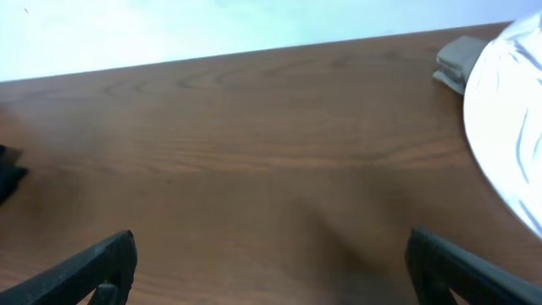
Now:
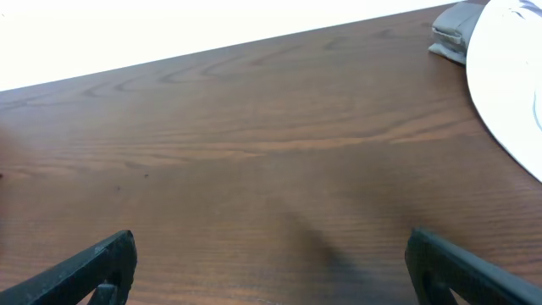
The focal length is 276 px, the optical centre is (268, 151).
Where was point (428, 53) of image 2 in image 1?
[432, 80]
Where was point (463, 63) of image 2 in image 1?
[462, 95]
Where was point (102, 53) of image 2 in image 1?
[118, 51]
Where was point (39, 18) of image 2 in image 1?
[59, 14]
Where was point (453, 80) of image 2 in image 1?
[451, 110]
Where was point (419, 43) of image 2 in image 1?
[424, 67]
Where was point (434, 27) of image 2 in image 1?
[439, 57]
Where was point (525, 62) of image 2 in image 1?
[515, 103]
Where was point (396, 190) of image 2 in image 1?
[393, 213]
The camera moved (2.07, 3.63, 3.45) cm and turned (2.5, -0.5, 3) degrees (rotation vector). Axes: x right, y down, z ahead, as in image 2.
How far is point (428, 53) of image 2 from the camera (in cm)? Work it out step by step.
Match in image 1: (432, 80)
Lens distortion: small
Corrected for the turn = (432, 80) rotated by (-2.5, 0.5, -3) degrees = (430, 84)
Disparity in y = 84 - 53 = 31 px
Pixels from centre = 84 - 151 = -67 px
Depth = (focal length × move down - pixels from centre × move ahead) / disparity = (276 × 3.63 - (-67) × 3.45) / 31 = (1001.88 - (-231.15)) / 31 = 1233.03 / 31 = 39.8 cm
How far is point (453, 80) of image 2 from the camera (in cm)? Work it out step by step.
Match in image 1: (451, 110)
Lens distortion: small
Corrected for the turn = (451, 110) rotated by (-2.5, 0.5, -3) degrees = (451, 112)
Disparity in y = 112 - 80 = 32 px
Pixels from centre = 112 - 151 = -39 px
Depth = (focal length × move down - pixels from centre × move ahead) / disparity = (276 × 3.63 - (-39) × 3.45) / 32 = (1001.88 - (-134.55)) / 32 = 1136.43 / 32 = 35.5 cm
